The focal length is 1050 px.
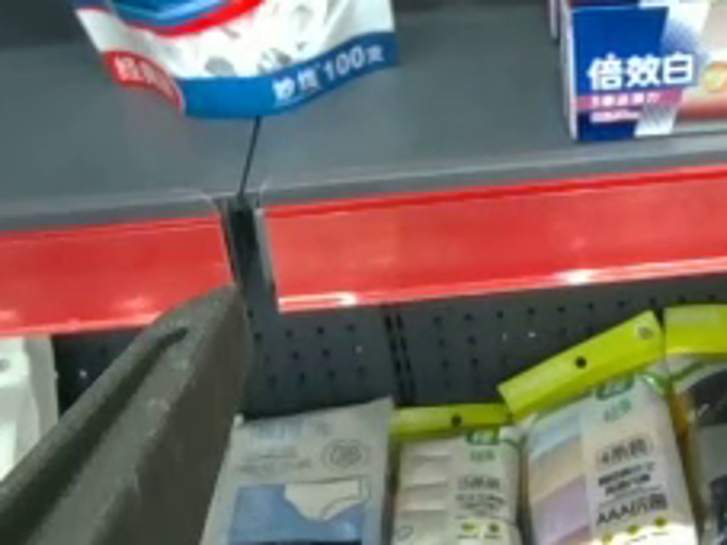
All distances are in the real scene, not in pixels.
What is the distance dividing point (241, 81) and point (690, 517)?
413mm

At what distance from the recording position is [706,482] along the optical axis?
2.204 feet

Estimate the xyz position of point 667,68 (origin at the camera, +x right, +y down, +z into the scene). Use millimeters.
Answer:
(110, -74, 375)

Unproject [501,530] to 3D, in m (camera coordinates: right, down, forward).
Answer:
(0.098, 0.185, 0.738)

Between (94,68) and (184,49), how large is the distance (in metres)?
0.086

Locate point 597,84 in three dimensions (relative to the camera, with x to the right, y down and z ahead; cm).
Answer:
(8.5, -6.9, 38.3)

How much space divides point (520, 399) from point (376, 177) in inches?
17.61

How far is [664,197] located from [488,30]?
0.150m

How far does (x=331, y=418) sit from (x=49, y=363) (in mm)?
208

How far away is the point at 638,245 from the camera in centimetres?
38.3

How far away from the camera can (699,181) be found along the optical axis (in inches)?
14.82

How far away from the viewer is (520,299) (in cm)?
81.8

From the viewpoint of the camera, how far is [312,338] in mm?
845

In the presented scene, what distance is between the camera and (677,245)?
1.251 feet

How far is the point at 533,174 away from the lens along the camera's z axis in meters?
0.388

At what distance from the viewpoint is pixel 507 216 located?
15.28 inches

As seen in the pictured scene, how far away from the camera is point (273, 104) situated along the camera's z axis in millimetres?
454

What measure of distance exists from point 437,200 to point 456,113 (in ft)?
0.193
